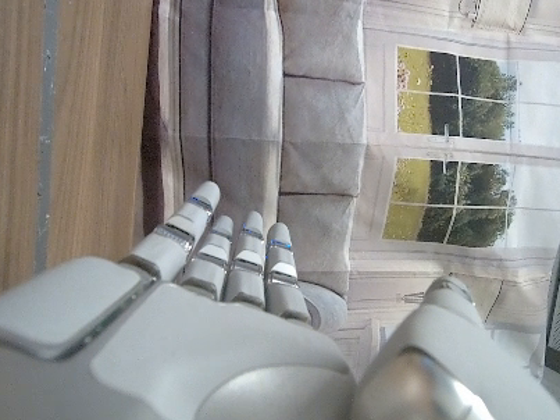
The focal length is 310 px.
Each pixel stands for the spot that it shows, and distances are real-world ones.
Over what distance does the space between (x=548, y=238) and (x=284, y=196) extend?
0.590 metres

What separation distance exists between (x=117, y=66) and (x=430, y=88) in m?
0.519

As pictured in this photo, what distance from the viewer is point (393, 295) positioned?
63.1cm

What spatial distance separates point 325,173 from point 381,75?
195 millimetres

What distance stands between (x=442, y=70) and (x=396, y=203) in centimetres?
25.2

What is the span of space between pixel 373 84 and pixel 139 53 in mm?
389

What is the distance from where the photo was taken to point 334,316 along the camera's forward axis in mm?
600

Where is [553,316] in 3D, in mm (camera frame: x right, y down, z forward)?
(1228, 440, 1263)

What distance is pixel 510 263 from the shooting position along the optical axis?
0.617 m

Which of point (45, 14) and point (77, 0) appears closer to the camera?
point (45, 14)

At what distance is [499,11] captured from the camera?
1.990 feet

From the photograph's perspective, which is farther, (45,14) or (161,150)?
(161,150)

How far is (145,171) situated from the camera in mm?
564

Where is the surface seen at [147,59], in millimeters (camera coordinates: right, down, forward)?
(-215, -228, 548)

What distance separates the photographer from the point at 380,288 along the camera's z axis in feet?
2.049

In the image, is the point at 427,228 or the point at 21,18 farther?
the point at 427,228

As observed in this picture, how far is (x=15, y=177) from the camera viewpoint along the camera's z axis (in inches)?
9.92

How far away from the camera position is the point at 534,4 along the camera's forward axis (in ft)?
1.993

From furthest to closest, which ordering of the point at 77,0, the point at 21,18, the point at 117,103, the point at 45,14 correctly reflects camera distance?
the point at 117,103, the point at 77,0, the point at 45,14, the point at 21,18

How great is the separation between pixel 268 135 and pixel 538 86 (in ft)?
1.831

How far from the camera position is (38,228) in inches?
11.19

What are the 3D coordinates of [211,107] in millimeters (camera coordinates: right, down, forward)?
(-113, -159, 550)

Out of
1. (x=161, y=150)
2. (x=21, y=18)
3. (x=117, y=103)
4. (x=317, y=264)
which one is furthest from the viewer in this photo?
(x=317, y=264)
